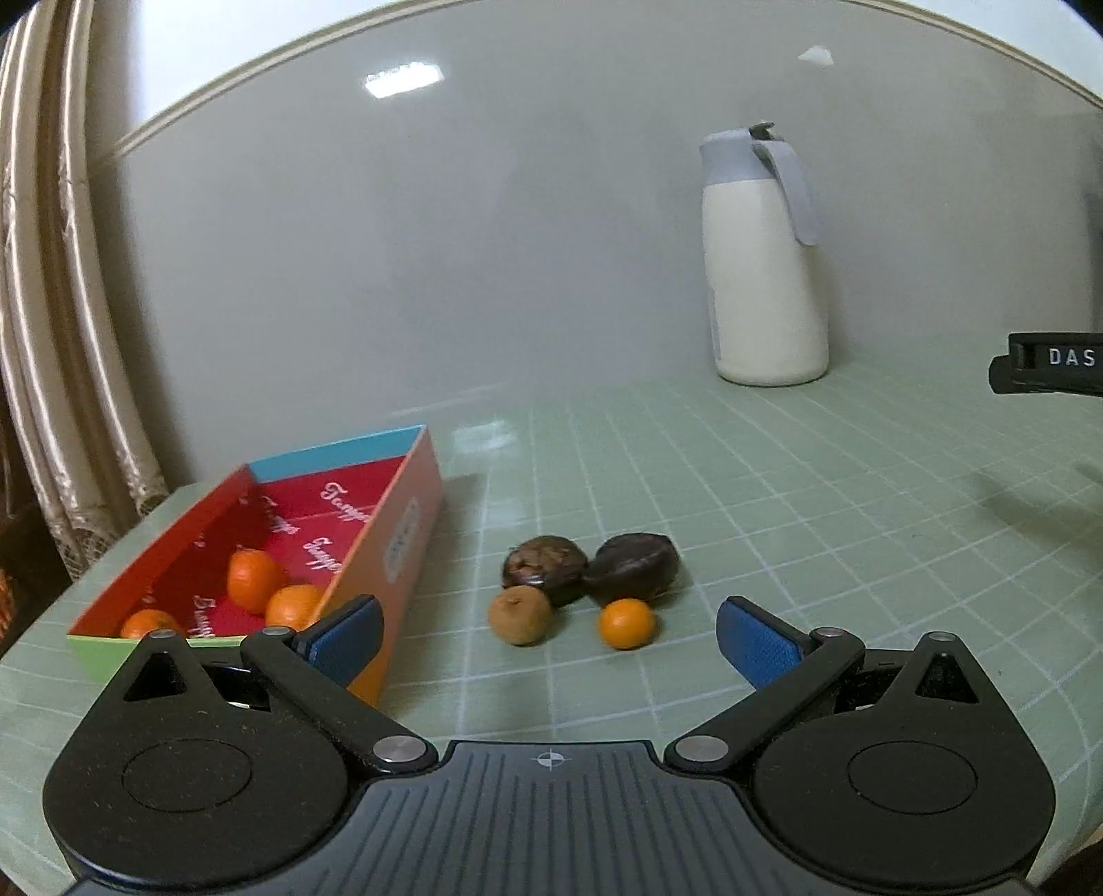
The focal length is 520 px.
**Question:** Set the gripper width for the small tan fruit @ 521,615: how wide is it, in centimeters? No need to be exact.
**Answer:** 3 centimeters.

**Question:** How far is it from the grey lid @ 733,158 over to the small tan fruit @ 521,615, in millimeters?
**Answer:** 443 millimeters.

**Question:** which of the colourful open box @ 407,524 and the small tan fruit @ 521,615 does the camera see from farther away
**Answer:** The colourful open box.

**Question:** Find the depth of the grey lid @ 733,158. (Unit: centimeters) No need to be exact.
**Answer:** 40 centimeters.

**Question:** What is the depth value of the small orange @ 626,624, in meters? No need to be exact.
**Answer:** 0.20 meters.

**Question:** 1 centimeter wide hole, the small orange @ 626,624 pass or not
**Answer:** No.

